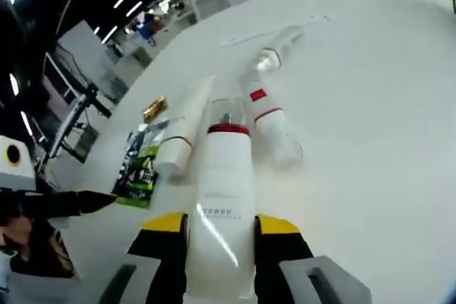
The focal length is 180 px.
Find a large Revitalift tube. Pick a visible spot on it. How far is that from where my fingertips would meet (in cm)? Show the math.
Where the fingertips would meet: pixel (236, 205), depth ~ 12.8 cm
Large Revitalift tube: pixel (221, 238), depth ~ 8.2 cm
Forward = object depth - fingertip depth = 8.2 - 12.8 = -4.6 cm
Right of the fingertips ~ -1.1 cm
Down from the fingertips ~ 0.1 cm
Total distance = sqrt(forward**2 + right**2 + down**2) = sqrt((-4.6)**2 + (-1.1)**2 + 0.1**2) = 4.7 cm
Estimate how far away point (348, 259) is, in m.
0.07
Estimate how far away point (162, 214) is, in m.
0.18
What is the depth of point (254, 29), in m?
0.39
